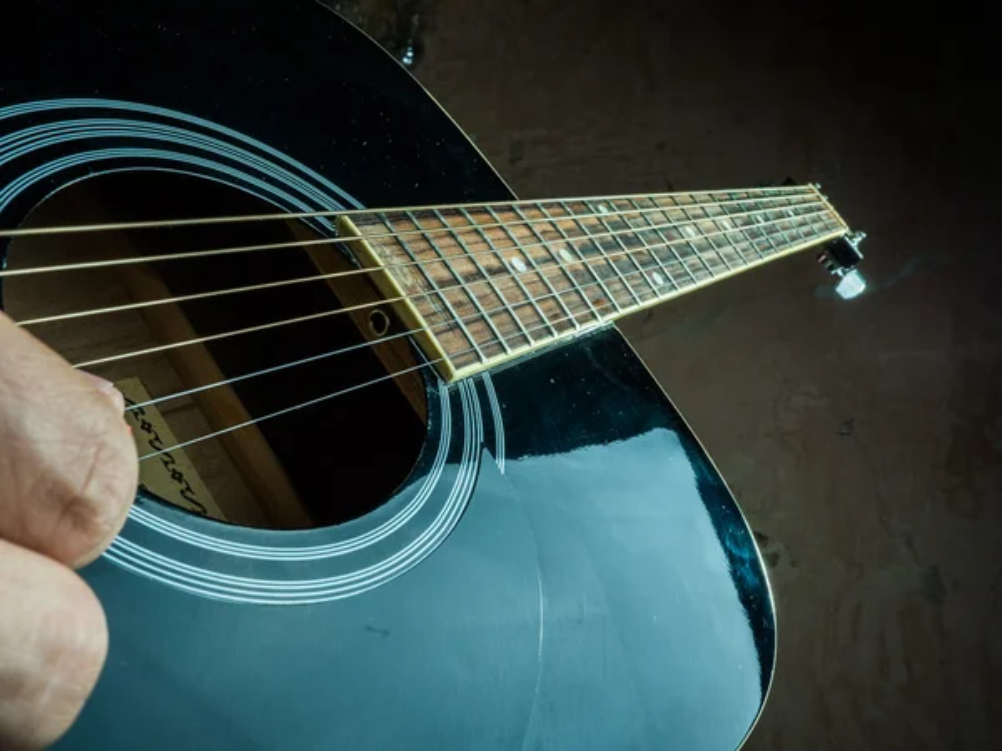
The estimated distance from the tuning peg at x=845, y=264 to the fretboard at x=571, y=261 is 313 millimetres.
Along the camera's viewing axis, the tuning peg at x=845, y=264 is 870 millimetres out.
A straight line from the surface at x=620, y=379 to the surface at x=157, y=82 would be 256 millimetres long.
Taking depth into account, the surface at x=672, y=166 and the surface at x=832, y=543 are 320 millimetres apart.
Looking through the camera, the fretboard is about 627 millimetres away.
